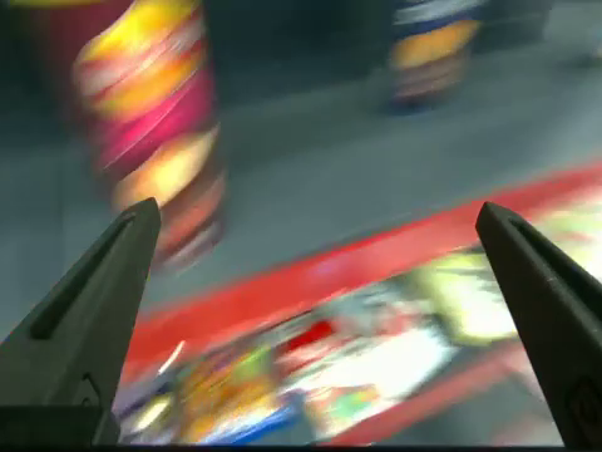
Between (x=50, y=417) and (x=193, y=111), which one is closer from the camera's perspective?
(x=50, y=417)

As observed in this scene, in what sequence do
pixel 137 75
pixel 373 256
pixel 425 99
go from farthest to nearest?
1. pixel 425 99
2. pixel 373 256
3. pixel 137 75

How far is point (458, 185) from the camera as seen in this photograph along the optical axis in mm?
401

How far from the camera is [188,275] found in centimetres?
30.8

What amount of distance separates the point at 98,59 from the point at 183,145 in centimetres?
6.7

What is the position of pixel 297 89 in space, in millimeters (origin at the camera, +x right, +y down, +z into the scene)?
(-6, -187, 571)

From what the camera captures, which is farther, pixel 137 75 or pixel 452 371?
pixel 452 371

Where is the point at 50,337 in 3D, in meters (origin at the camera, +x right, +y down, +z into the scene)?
(-0.047, 0.021, 0.075)

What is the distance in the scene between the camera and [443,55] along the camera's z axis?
473 millimetres

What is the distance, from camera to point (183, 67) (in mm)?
241

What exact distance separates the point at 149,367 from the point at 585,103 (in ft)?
1.96

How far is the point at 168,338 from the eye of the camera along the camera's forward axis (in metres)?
0.29

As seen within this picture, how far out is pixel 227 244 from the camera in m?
0.34

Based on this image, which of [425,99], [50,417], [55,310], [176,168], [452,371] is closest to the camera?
[50,417]

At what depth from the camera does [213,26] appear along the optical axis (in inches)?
18.78

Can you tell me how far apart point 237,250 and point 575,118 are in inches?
17.73

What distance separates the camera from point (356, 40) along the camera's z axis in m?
0.57

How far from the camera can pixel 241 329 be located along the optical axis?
311 millimetres

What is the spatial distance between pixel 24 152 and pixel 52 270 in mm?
220

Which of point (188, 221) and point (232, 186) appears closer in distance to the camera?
point (188, 221)

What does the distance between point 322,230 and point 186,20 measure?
187 mm

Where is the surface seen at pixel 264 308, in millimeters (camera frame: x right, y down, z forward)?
(-29, 64, 314)

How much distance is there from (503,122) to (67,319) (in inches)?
20.95
